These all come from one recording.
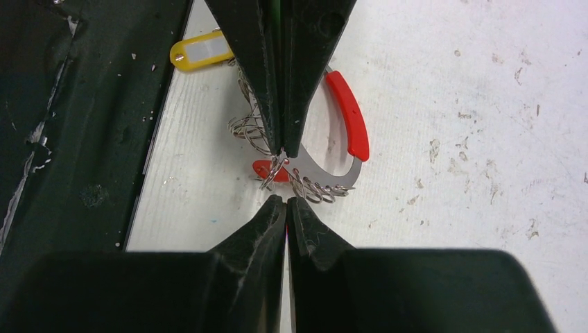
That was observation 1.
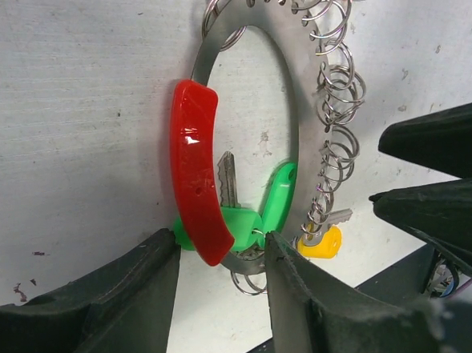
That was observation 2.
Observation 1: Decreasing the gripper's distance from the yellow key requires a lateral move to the left.
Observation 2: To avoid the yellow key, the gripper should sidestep left.
